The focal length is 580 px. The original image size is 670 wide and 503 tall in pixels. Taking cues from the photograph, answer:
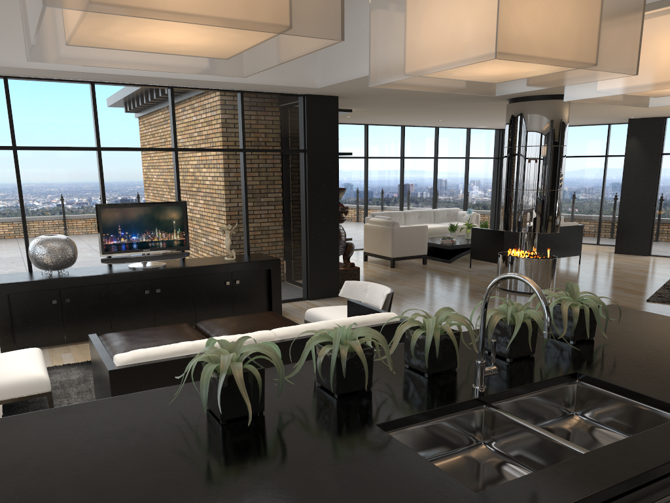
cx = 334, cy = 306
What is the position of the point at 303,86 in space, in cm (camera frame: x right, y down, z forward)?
(-38, -261, 684)

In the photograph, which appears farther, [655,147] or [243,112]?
[655,147]

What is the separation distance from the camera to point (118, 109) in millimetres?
6497

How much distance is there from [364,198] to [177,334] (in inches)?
349

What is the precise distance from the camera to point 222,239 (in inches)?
291

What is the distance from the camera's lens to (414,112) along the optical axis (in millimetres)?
10015

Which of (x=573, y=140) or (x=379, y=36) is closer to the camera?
(x=379, y=36)

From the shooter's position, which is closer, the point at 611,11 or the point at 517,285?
the point at 611,11

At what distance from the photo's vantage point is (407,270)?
10.4m

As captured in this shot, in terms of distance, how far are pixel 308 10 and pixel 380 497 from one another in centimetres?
103

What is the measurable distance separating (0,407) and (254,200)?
13.2 ft

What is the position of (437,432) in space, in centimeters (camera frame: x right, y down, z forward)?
(32, 39, 181)

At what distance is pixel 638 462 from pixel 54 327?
581cm

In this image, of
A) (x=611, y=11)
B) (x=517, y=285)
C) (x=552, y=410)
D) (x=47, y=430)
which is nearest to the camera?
(x=611, y=11)

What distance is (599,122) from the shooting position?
1270 centimetres

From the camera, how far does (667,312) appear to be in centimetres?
729

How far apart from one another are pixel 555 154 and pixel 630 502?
7313mm

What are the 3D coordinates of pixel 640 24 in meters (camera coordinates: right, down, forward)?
(0.83, -0.77, 1.58)

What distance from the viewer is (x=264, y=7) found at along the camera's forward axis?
3.48 feet

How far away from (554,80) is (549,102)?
21.6 feet

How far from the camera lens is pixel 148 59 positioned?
148 cm

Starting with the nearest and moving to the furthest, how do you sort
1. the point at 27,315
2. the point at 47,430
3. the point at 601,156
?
the point at 47,430
the point at 27,315
the point at 601,156

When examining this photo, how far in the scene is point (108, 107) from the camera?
6.44 metres
